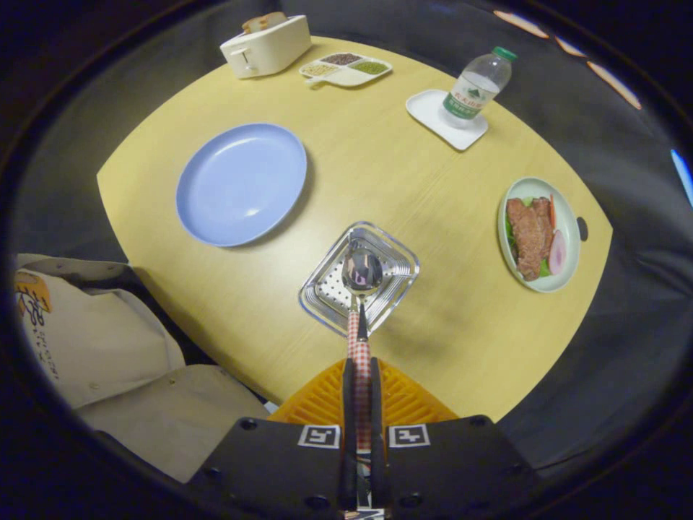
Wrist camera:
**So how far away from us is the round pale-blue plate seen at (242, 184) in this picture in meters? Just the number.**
0.317

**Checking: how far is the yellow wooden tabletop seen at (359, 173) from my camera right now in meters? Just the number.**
0.321

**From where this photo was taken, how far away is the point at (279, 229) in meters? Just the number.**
0.318

